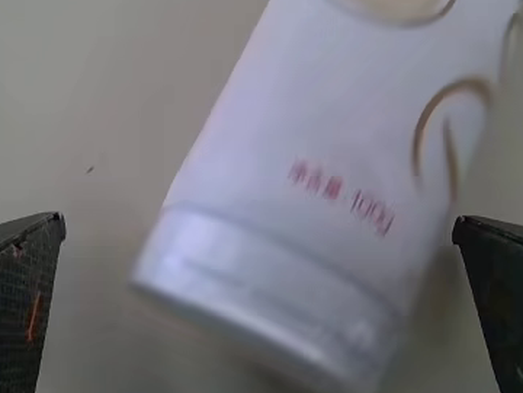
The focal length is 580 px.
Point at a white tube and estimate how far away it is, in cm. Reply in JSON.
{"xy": [365, 98], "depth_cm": 9.1}
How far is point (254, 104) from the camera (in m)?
0.093
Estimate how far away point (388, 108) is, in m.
0.092
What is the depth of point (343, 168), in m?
0.089
